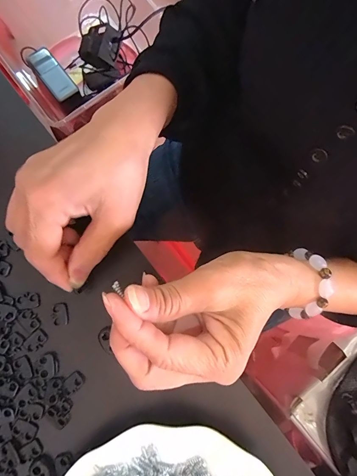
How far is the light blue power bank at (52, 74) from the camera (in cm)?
67.9
